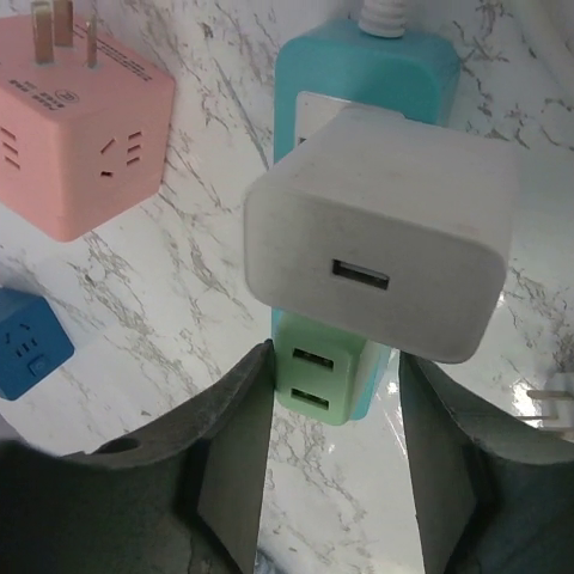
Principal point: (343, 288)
Question: Estimate the position of the teal power strip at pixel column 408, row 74 with respect to the gripper's fingertips: three numbers x, y, z in inches, camera axes x right, y down, z forward.
Answer: [0.7, -2.8, -1.4]

Question: In inches, how far is the white charger from the fingertips along x, y and z, given camera axes x right, y down, z forward? Positive values mean it lies in that axis's positive direction from the fingertips.
Answer: [0.3, -1.3, -2.7]

